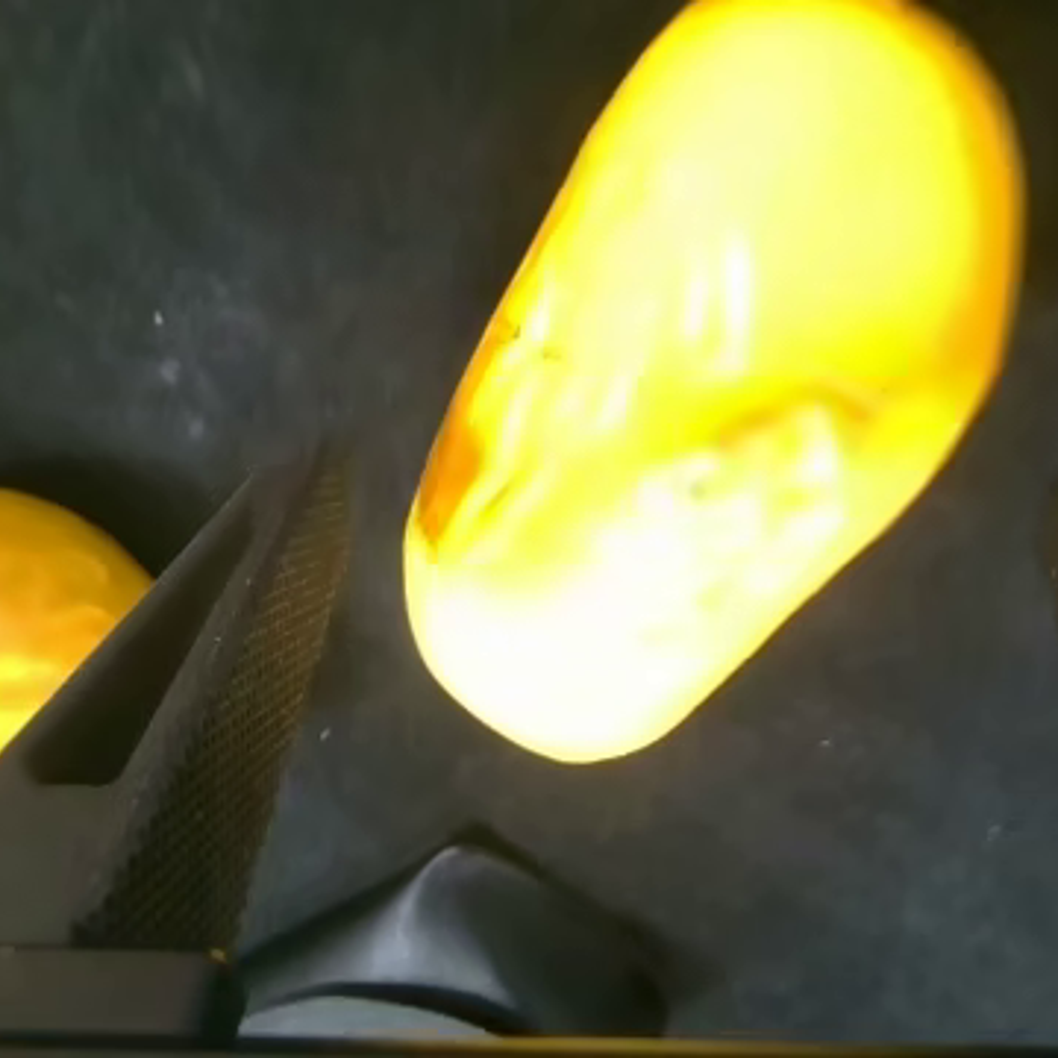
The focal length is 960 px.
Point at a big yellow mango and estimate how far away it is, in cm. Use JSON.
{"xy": [727, 380], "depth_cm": 10.2}
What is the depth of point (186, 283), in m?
0.155
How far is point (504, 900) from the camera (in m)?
0.225
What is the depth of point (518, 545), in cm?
11.9
